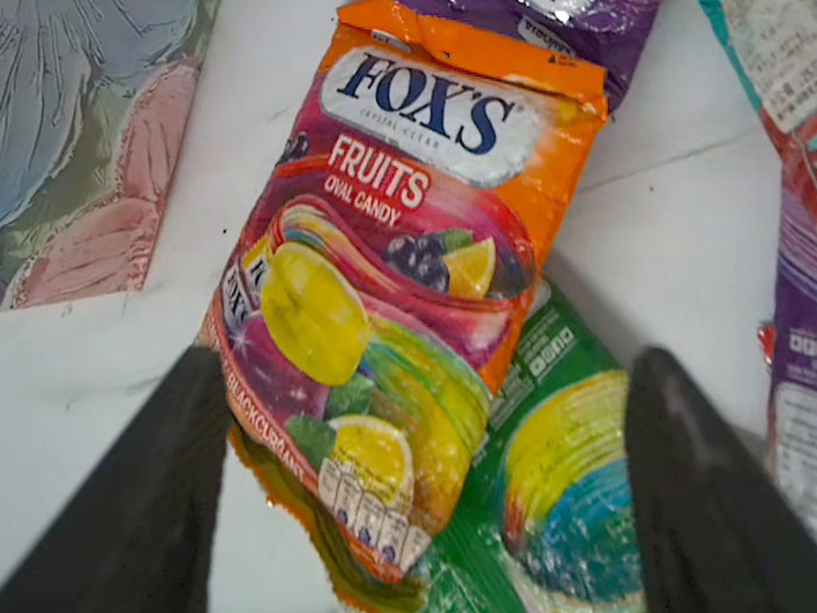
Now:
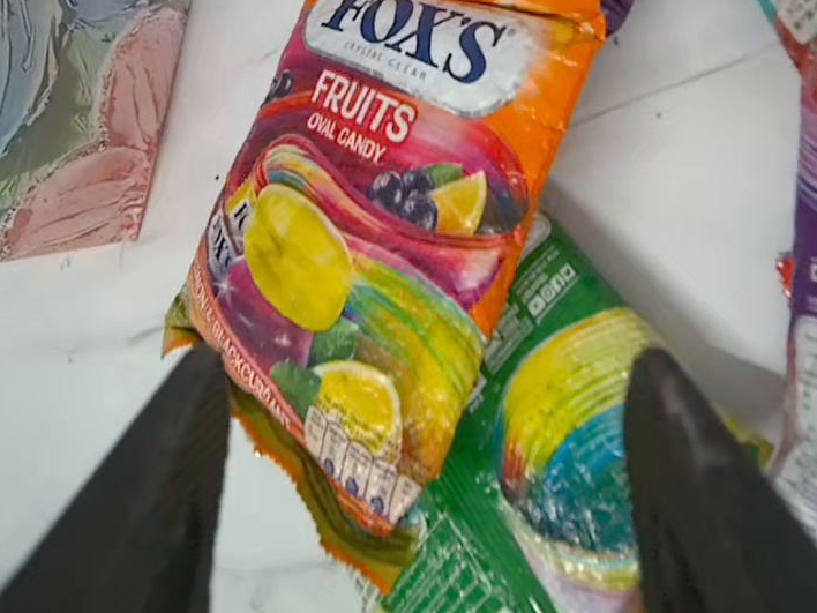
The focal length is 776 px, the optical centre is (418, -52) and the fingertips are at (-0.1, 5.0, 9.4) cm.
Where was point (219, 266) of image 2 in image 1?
[235, 319]
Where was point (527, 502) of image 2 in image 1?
[527, 554]
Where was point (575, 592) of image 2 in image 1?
out of view
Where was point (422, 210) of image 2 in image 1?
[434, 273]
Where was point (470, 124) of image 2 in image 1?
[480, 193]
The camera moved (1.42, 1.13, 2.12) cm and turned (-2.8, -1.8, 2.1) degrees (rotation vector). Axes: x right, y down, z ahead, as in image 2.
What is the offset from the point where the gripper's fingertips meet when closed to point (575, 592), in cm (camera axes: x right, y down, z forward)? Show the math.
Same point in image 1: out of view, so can't triangulate
Depth by eye ≈ 19.9 cm
Right of the camera ≈ 4.0 cm
Down from the camera ≈ 15.5 cm
Offset = (right, down, depth) − fingertips = (4.0, 15.5, 19.9) − (-0.1, 5.0, 9.4) = (4.1, 10.5, 10.5) cm
Between the fingers? no
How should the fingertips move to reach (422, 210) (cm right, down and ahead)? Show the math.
Same point in image 1: (434, 273)
Lens distortion: small
Without the rotation = (434, 273) rotated by (2.8, 1.8, -2.1) degrees = (469, 228)
Parallax in x = 469 − 422 = 47 px
Pixels from centre = 469 − 418 = 51 px
Depth = (focal length × move right − pixels from centre × move ahead) ÷ parallax = (776 × 1.42 − 51 × 2.12) ÷ 47 = (1101.92 − 108.12) ÷ 47 = 993.8 ÷ 47 = 21.1 cm
Right of the camera ≈ 0.1 cm
Down from the camera ≈ 6.7 cm
Offset = (right, down, depth) − fingertips = (0.1, 6.7, 21.1) − (-0.1, 5.0, 9.4) = (0.2, 1.7, 11.7) cm
Between the fingers? no
